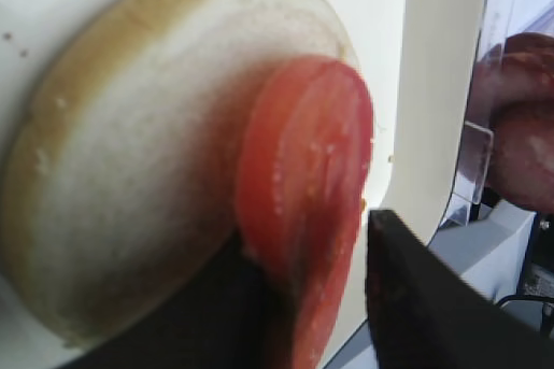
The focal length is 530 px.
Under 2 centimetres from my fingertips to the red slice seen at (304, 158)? no
